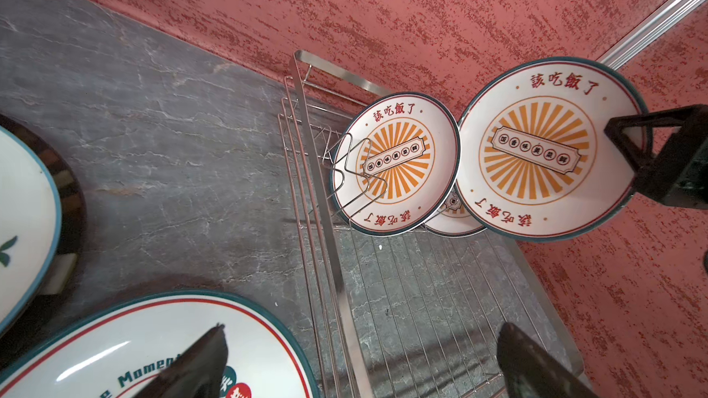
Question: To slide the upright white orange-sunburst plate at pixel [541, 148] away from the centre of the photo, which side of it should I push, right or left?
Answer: left

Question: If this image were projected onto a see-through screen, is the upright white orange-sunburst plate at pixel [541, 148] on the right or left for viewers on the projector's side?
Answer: right

